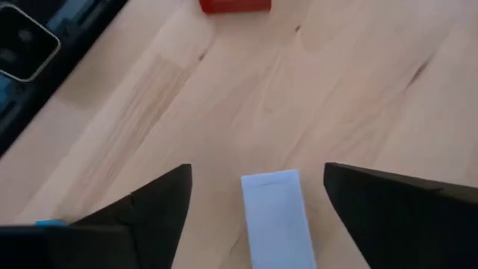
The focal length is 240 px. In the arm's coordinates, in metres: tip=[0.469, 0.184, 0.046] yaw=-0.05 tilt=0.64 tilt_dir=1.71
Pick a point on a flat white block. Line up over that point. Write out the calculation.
Flat white block: at (278, 217)
Spot straight below the gripper: (264, 182)
Offset right in the image ~ 0.007 m
Offset up in the image ~ -0.019 m
Image right, in the arm's axes = (cos(yaw), sin(yaw)) = (cos(-0.05), sin(-0.05)) = (0.999, -0.050)
Image up, in the arm's axes = (-sin(yaw), cos(yaw)) = (0.050, 0.999)
Move = offset right * image right + offset up * image up = 0.007 * (0.999, -0.050) + (-0.019) * (0.050, 0.999) = (0.006, -0.019) m
Goal = tip + move = (0.469, 0.184) + (0.006, -0.019) = (0.475, 0.165) m
Length of the move = sqrt(0.006**2 + (-0.019)**2) = 0.01992 m
Already lined up (within 0.02 m)? 0.01992 < 0.02, so yes
